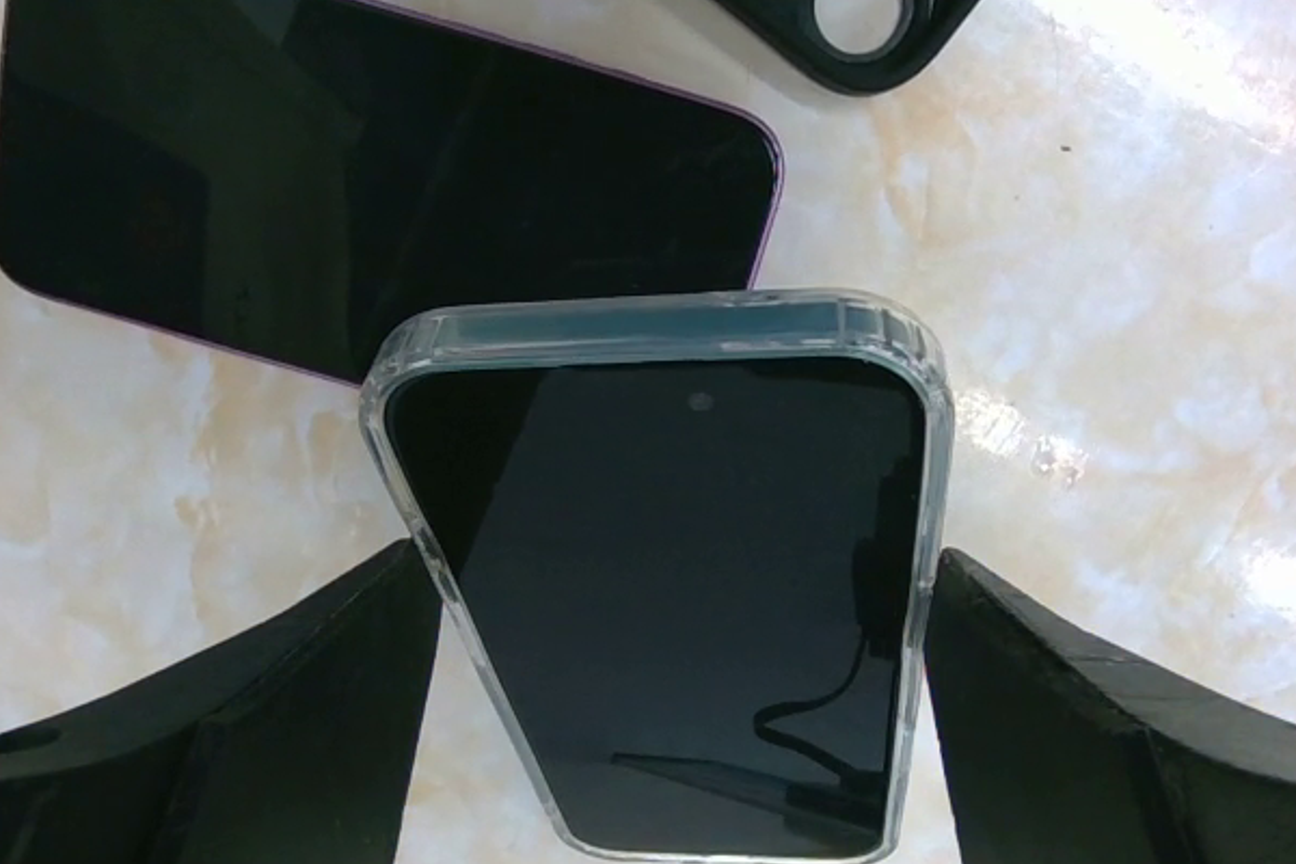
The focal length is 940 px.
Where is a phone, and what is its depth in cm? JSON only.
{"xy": [299, 165], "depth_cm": 17.7}
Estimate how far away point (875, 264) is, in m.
0.187
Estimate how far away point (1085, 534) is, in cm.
20.1
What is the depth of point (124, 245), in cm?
18.1
